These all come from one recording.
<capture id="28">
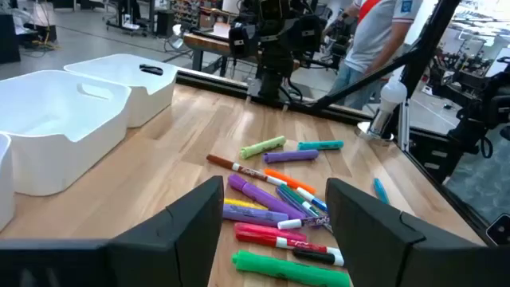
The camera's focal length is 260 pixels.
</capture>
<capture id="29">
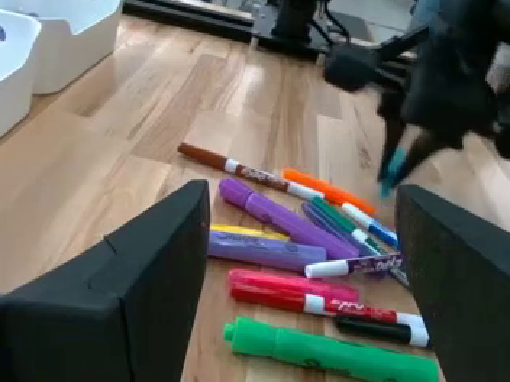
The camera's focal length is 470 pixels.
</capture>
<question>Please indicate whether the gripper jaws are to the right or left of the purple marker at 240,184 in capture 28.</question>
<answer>right</answer>
